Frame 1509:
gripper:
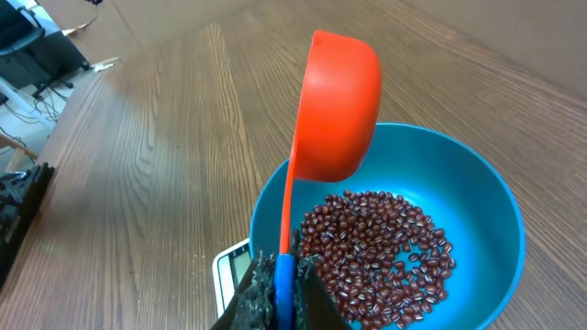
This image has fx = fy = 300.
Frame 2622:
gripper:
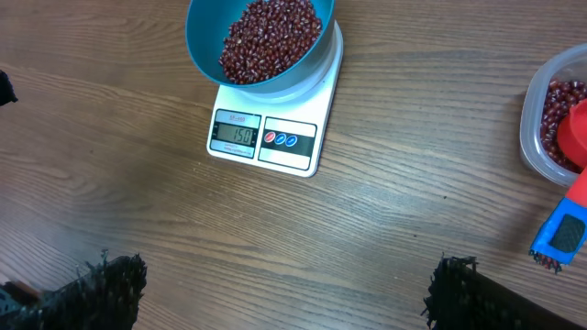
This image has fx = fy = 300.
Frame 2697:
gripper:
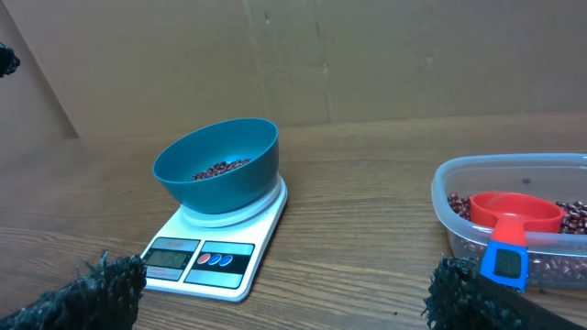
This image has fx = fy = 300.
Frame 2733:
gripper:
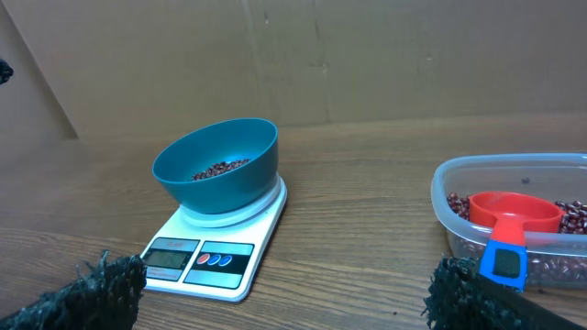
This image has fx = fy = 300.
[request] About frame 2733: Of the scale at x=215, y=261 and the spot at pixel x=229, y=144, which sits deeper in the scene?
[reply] the spot at pixel x=229, y=144
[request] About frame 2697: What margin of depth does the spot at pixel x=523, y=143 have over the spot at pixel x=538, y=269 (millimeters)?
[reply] 210mm
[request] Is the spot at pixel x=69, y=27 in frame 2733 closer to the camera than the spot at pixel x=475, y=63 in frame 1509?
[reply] no
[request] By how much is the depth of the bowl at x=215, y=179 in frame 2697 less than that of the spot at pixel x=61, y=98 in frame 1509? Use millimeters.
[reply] 2776mm
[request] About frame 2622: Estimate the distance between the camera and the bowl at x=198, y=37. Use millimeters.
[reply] 341mm
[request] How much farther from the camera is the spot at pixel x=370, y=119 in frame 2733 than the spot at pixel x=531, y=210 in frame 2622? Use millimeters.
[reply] 329mm
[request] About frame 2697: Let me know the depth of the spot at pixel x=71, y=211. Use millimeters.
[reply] 536mm
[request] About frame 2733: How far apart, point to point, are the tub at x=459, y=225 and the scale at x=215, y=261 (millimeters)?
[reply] 245mm
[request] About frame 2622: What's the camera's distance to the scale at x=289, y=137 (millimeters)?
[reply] 359mm
